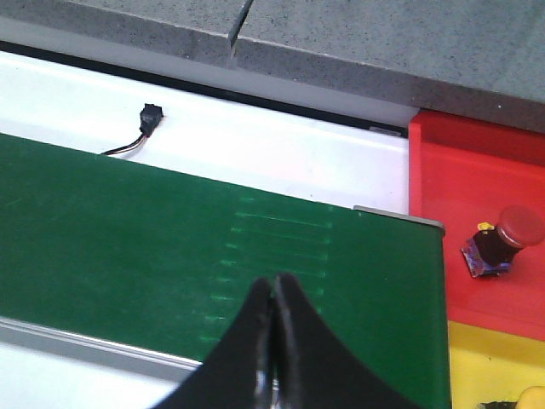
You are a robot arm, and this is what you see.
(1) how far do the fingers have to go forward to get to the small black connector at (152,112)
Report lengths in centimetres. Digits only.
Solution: 39
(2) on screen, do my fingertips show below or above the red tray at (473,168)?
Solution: below
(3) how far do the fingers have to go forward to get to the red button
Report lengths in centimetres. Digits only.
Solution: 22
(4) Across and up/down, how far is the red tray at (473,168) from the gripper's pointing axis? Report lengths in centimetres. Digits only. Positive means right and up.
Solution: (24, -7)
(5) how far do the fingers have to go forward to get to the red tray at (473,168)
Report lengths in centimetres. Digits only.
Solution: 37
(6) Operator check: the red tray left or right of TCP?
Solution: right
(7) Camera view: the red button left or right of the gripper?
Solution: right
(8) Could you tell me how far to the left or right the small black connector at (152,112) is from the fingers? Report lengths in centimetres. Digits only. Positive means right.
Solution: -14
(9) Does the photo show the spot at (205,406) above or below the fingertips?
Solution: below
